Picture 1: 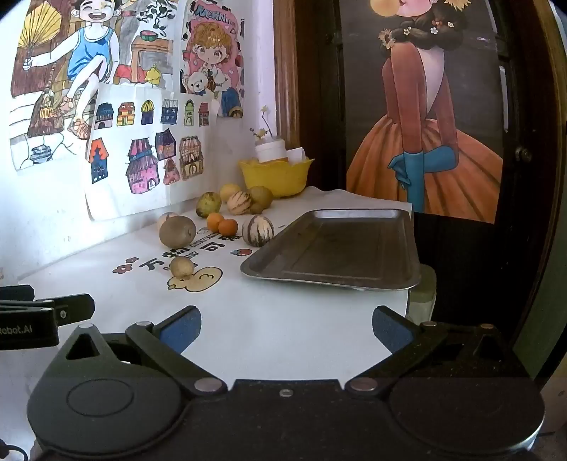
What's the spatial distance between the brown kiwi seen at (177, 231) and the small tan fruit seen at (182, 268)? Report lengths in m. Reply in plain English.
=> The 3D distance between the brown kiwi seen at (177, 231) and the small tan fruit seen at (182, 268) comes to 0.101 m.
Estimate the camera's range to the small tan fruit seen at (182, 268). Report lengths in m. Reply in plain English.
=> In this image, the depth of the small tan fruit seen at (182, 268) is roughly 0.299 m.
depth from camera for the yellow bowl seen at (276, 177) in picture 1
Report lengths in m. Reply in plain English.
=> The camera sees the yellow bowl seen at (276, 177) in picture 1 at a depth of 0.650 m.
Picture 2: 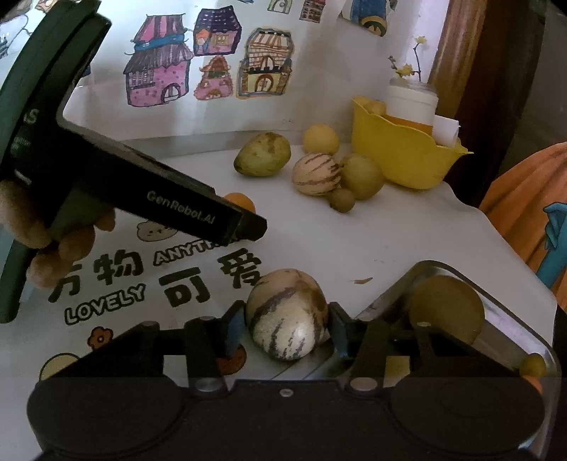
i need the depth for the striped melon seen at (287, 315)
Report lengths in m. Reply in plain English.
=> The striped melon seen at (287, 315) appears at a camera distance of 0.131 m.
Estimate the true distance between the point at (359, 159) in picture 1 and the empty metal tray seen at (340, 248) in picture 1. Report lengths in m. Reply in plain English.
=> The segment joining the point at (359, 159) in picture 1 and the empty metal tray seen at (340, 248) in picture 1 has a length of 0.652 m.
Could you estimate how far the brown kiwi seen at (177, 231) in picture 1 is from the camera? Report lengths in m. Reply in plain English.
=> The brown kiwi seen at (177, 231) in picture 1 lies at roughly 0.378 m from the camera.
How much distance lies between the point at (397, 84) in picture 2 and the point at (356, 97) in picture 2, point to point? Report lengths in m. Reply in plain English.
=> As the crow flies, the point at (397, 84) in picture 2 to the point at (356, 97) in picture 2 is 0.101 m.
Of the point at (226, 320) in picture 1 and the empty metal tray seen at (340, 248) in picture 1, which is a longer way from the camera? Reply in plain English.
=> Seen from the camera, of the point at (226, 320) in picture 1 and the empty metal tray seen at (340, 248) in picture 1 the further one is the empty metal tray seen at (340, 248) in picture 1.
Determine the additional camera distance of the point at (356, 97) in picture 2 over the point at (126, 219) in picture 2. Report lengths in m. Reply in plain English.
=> The distance from the camera to the point at (356, 97) in picture 2 exceeds that to the point at (126, 219) in picture 2 by 0.196 m.
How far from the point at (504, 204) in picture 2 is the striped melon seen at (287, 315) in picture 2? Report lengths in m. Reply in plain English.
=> The direct distance between the striped melon seen at (287, 315) in picture 2 and the point at (504, 204) in picture 2 works out to 0.673 m.
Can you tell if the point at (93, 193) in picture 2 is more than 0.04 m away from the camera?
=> yes
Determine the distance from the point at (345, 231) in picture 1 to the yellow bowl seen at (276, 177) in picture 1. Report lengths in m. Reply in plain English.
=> The actual distance between the point at (345, 231) in picture 1 and the yellow bowl seen at (276, 177) in picture 1 is close to 0.286 m.
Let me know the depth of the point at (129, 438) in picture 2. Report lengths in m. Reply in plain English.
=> The camera sees the point at (129, 438) in picture 2 at a depth of 0.034 m.
